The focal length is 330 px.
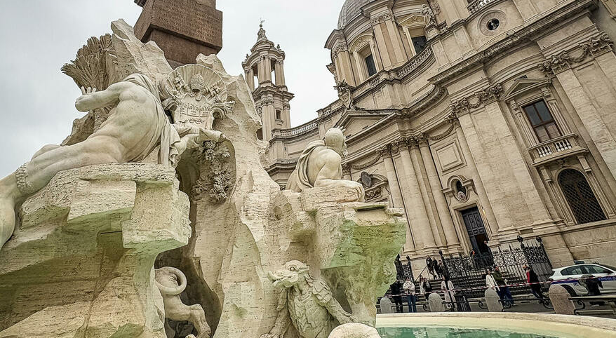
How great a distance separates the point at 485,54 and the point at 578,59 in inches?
142

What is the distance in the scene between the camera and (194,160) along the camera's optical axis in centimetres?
519

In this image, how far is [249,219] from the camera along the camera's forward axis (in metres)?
4.62

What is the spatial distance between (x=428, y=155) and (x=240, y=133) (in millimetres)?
17060

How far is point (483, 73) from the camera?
17.1 m

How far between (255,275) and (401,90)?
70.4 ft

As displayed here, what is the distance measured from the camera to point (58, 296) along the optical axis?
2728 mm

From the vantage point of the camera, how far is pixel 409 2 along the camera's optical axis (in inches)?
1097

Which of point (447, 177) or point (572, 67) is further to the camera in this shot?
point (447, 177)

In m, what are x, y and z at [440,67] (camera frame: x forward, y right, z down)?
(19.15, 7.34, -5.66)

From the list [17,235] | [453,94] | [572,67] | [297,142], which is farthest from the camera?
[297,142]

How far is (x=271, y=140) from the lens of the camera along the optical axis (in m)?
28.0

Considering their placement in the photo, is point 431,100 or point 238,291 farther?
point 431,100

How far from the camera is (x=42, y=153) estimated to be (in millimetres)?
2640

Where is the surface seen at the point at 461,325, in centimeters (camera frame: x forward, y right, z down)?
(537, 240, 248)

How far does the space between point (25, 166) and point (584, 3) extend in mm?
19554

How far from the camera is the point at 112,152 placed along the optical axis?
9.31 ft

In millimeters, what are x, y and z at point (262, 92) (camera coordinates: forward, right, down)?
(30243, -4353, -6972)

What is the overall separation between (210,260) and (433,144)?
58.6 feet

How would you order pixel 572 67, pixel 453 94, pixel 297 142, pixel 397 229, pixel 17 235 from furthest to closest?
pixel 297 142, pixel 453 94, pixel 572 67, pixel 397 229, pixel 17 235

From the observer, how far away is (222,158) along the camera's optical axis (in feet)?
17.2

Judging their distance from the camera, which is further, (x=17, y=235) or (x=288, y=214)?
(x=288, y=214)

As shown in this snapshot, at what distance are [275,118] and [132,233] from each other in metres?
28.1
